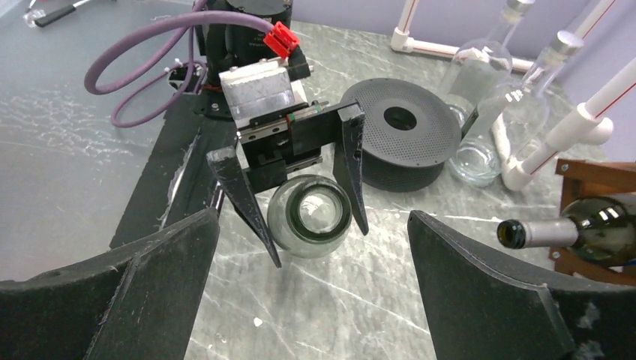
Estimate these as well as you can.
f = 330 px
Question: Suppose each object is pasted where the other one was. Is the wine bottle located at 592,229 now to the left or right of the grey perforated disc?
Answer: left

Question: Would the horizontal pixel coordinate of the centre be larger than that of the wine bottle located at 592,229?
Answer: no

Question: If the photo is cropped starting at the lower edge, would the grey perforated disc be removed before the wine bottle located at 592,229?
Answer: no

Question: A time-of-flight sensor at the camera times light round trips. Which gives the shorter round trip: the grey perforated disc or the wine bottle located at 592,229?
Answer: the wine bottle

